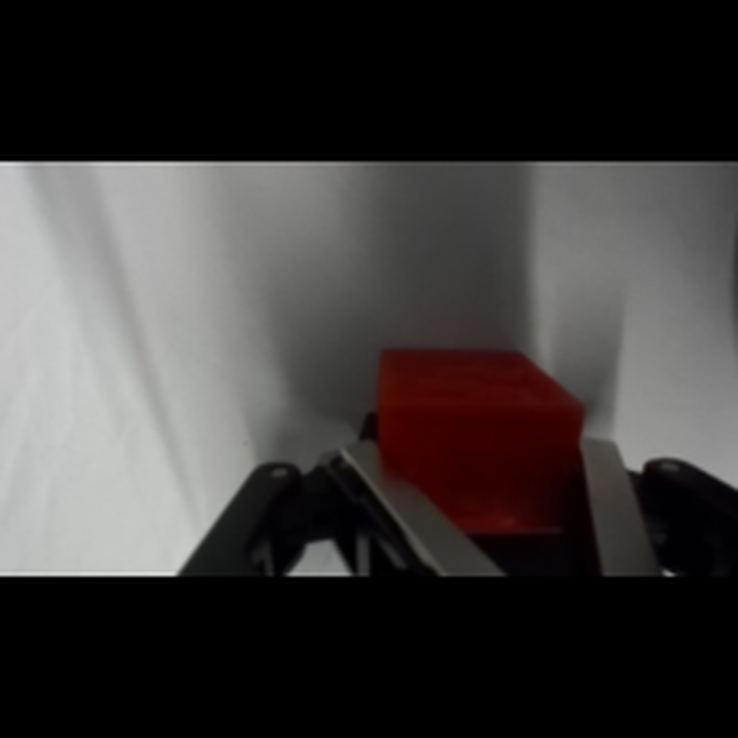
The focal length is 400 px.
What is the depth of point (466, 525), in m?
0.11
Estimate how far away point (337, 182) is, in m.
0.13
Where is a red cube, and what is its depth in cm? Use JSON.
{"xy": [489, 439], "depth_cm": 10.1}
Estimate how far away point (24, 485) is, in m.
0.17
